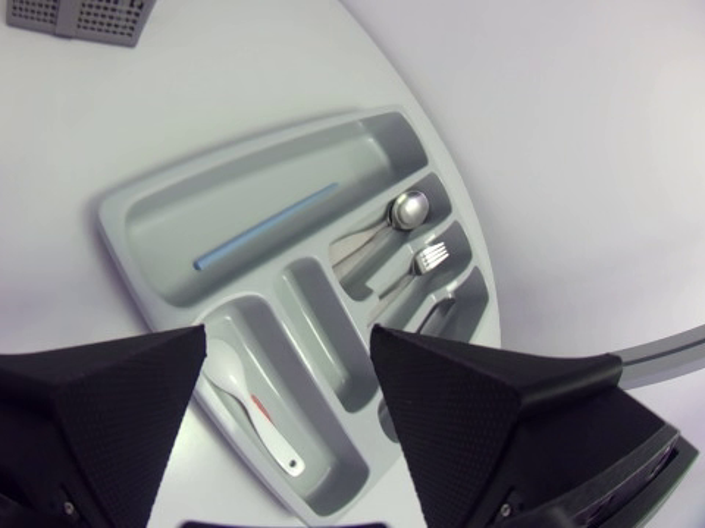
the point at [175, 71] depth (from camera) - 23.1 cm.
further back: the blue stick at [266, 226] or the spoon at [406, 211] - The spoon.
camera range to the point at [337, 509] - 21.0 cm.
